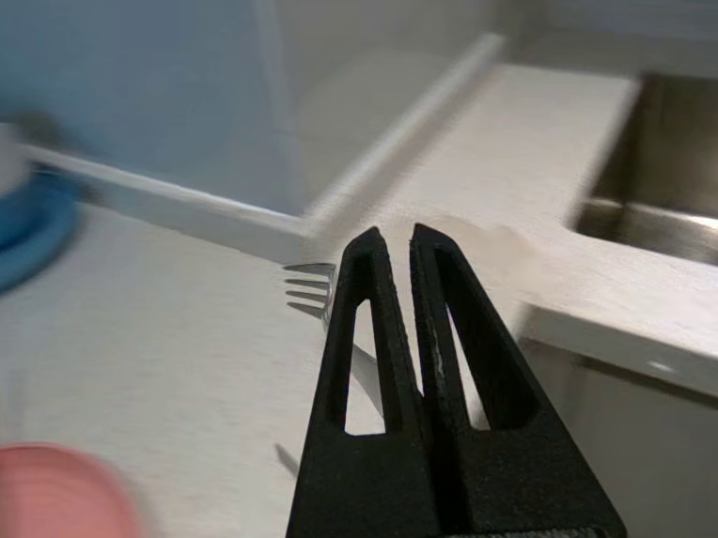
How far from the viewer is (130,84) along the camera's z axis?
0.53 metres

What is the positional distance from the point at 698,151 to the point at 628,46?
0.675ft

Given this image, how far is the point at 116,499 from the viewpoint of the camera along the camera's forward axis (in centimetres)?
35.2

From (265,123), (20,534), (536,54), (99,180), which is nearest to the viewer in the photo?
(20,534)

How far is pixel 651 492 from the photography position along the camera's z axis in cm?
55.3

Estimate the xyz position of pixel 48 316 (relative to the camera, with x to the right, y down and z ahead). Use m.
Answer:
(-0.266, 0.041, 0.516)

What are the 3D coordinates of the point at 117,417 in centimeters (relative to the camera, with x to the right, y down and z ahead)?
(-17.1, 10.5, 42.5)

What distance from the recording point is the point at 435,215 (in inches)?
23.03

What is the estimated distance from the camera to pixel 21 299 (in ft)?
1.77

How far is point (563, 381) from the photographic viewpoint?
0.52m

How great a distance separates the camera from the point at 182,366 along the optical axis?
45.7 centimetres

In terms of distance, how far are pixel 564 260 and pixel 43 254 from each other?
46.9 centimetres

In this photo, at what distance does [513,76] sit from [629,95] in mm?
151

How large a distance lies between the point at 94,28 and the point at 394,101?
27.9cm

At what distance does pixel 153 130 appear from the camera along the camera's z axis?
1.819 ft

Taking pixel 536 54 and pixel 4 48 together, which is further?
pixel 536 54

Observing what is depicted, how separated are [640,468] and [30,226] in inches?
24.78

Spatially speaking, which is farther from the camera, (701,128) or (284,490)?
(701,128)

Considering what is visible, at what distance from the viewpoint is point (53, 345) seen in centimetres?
48.8

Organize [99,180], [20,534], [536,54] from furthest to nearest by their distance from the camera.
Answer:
1. [536,54]
2. [99,180]
3. [20,534]

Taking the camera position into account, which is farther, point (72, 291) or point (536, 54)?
point (536, 54)

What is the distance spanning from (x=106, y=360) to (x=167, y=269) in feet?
0.37

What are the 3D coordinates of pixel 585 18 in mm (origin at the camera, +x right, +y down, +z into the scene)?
(334, -373, 906)
